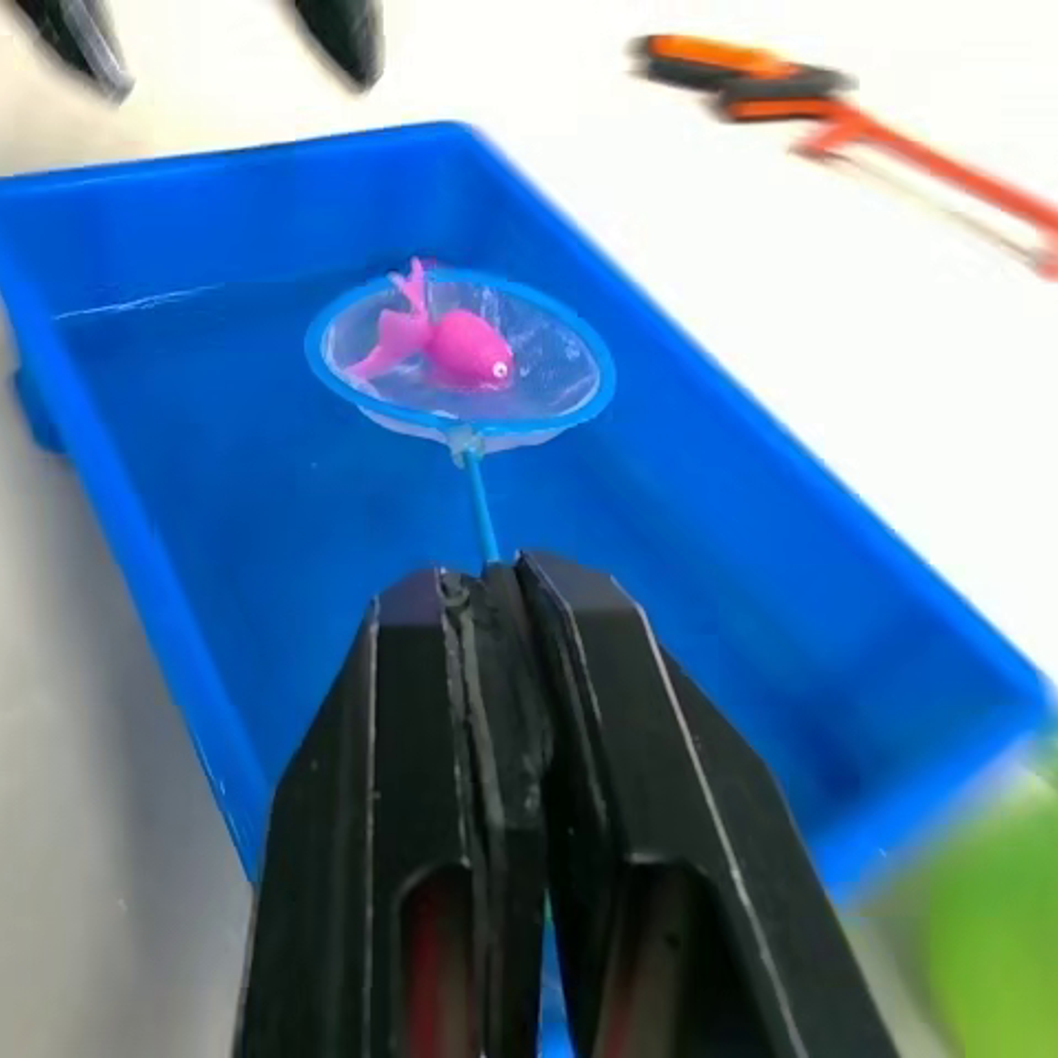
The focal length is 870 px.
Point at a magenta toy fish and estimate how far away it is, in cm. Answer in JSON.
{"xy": [463, 351], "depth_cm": 21.9}
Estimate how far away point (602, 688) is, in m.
0.066
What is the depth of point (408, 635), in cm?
7.2
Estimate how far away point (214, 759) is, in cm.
16.9
